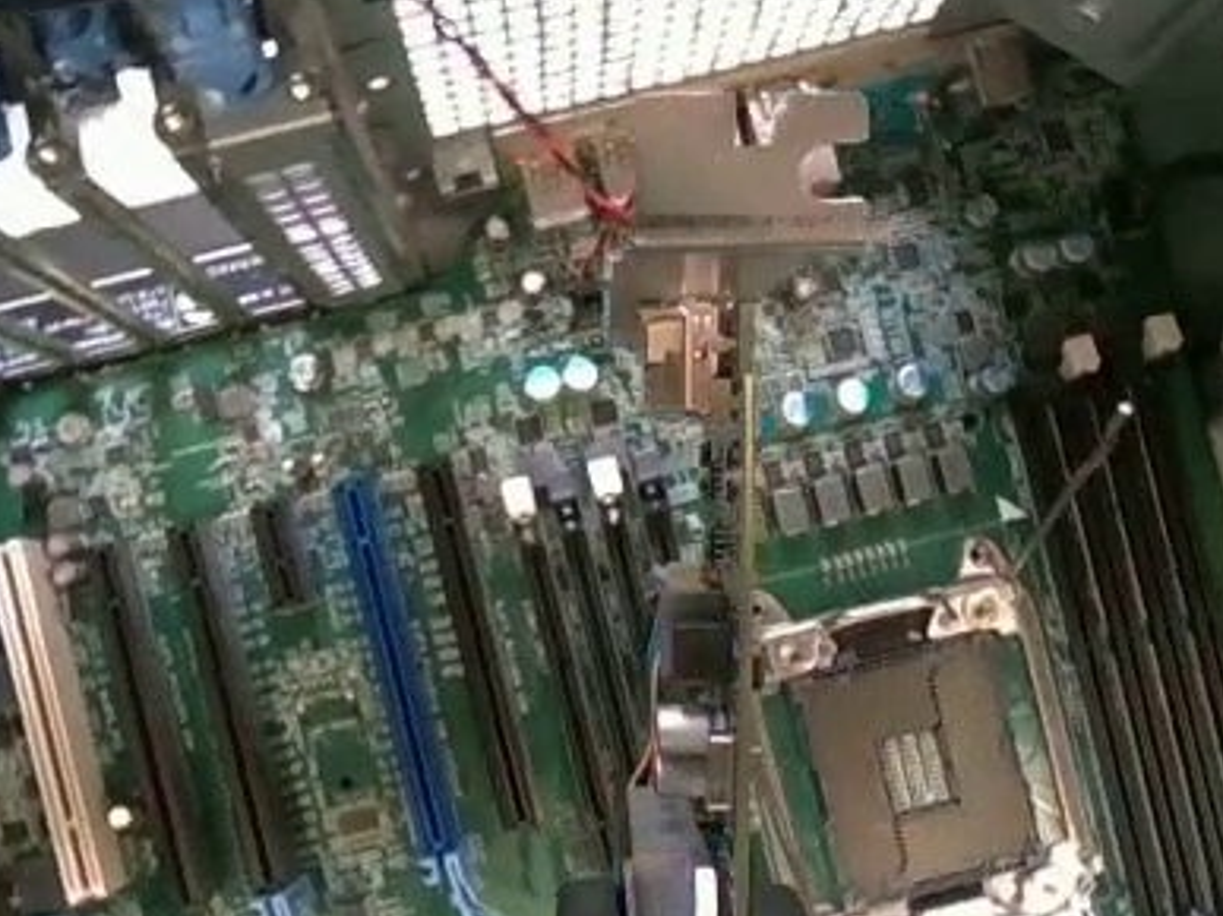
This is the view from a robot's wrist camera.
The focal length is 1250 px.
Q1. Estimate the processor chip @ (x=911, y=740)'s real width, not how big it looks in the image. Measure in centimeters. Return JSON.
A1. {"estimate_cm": 4.8}

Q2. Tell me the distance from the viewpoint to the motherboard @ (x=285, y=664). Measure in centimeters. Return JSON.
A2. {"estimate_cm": 30.2}

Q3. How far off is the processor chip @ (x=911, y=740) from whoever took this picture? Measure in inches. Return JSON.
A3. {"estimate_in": 11.9}

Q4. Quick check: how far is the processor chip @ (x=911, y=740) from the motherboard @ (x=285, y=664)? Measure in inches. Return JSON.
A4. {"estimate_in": 6.0}

